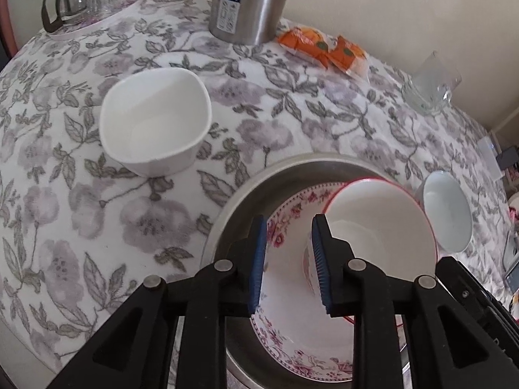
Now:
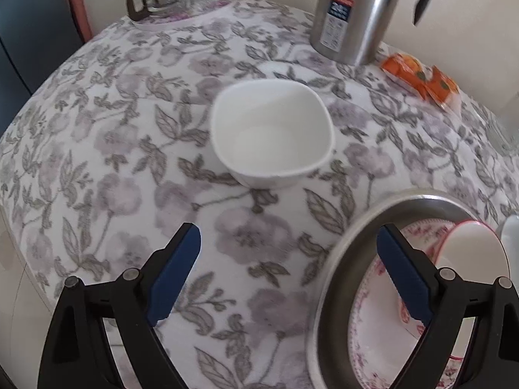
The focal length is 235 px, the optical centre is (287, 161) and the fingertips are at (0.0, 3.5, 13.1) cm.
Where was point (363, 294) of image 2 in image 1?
[262, 269]
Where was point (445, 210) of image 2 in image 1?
[344, 173]
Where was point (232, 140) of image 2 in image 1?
[127, 135]
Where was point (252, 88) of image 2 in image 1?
[137, 80]
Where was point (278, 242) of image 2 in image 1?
[178, 227]
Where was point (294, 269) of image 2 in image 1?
[196, 251]
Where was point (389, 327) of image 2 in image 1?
[300, 298]
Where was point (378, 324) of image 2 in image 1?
[285, 296]
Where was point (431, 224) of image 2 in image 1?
[327, 188]
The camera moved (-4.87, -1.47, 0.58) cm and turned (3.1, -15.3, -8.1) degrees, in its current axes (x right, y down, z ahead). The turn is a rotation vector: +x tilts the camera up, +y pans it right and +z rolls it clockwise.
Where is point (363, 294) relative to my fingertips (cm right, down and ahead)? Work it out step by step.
In image 1: (262, 269)
Lens distortion: too large to triangulate
Estimated depth ≈ 15.5 cm
Right of the camera ≈ 6.0 cm
Down from the camera ≈ 10.4 cm
From the fingertips = (right, down, depth) - fingertips = (6.0, 10.4, 15.5) - (0.0, 3.5, 13.1) = (6.0, 6.9, 2.4) cm
Would the fingertips close on that exact spot? no
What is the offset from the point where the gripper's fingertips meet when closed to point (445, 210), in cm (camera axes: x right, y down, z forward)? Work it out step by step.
In image 1: (344, 173)
Lens distortion: too large to triangulate
Estimated depth ≈ 19.0 cm
Right of the camera ≈ 15.7 cm
Down from the camera ≈ 4.9 cm
From the fingertips = (right, down, depth) - fingertips = (15.7, 4.9, 19.0) - (0.0, 3.5, 13.1) = (15.7, 1.4, 5.9) cm
Would the fingertips close on that exact spot? no
